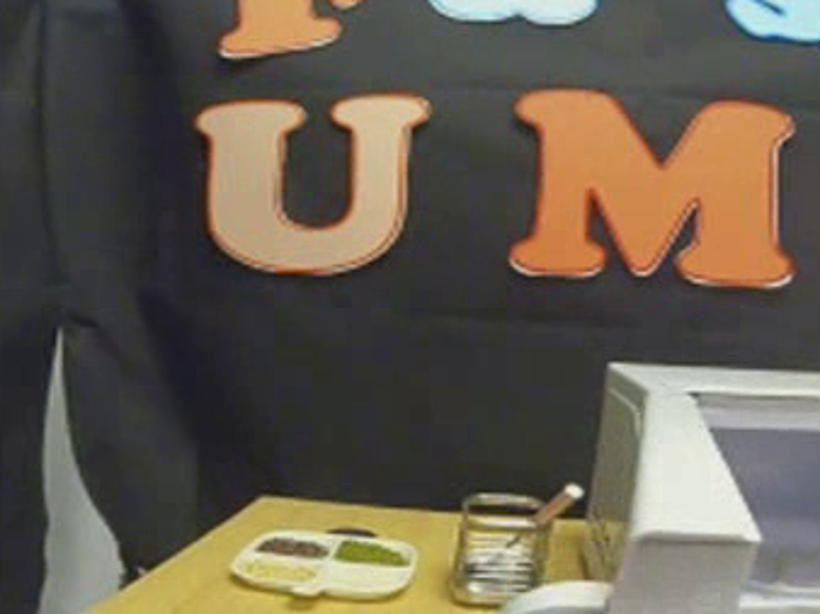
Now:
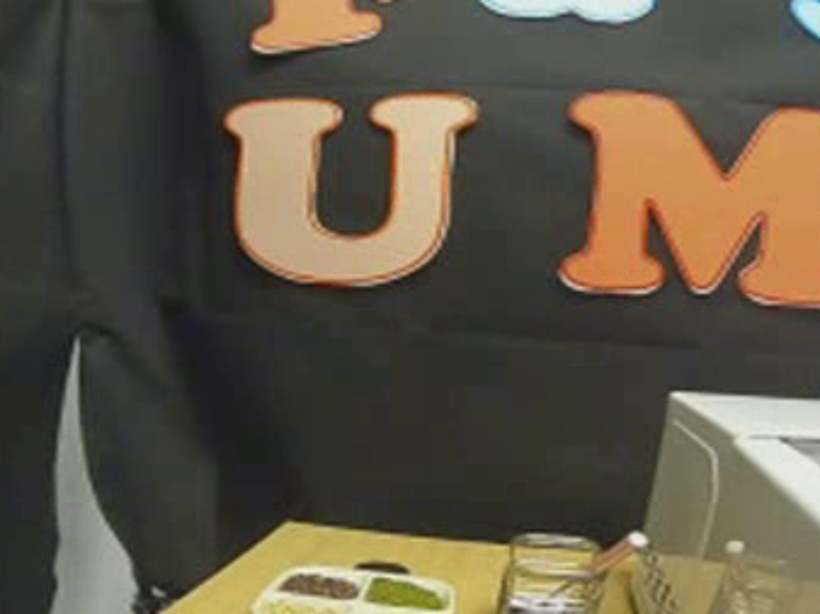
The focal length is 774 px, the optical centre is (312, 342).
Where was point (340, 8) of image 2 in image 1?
[302, 15]
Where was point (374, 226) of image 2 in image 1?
[336, 218]
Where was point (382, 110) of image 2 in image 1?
[342, 110]
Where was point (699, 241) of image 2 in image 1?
[638, 226]
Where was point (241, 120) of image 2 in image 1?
[211, 121]
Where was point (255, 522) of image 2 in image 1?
[232, 496]
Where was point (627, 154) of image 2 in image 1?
[569, 147]
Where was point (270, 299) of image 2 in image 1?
[241, 288]
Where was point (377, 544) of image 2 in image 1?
[345, 514]
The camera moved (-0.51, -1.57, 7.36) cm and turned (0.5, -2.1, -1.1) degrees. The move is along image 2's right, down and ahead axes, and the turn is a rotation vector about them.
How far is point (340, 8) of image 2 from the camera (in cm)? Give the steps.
Match in image 1: (302, 15)
Lens distortion: too large to triangulate
Depth by eye: about 97.2 cm
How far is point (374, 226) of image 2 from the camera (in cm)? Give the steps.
Match in image 1: (336, 218)
Lens distortion: too large to triangulate
Depth by eye: about 94.5 cm
